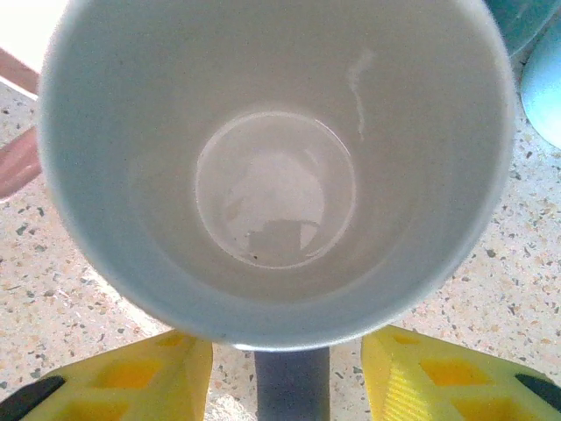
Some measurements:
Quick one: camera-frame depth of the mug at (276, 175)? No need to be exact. 0.15 meters
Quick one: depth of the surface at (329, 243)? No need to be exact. 0.14 meters
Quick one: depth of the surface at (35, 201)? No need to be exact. 0.14 meters
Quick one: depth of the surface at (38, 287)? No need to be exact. 0.14 meters
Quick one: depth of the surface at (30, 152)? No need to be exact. 0.09 meters
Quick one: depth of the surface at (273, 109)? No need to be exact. 0.15 meters
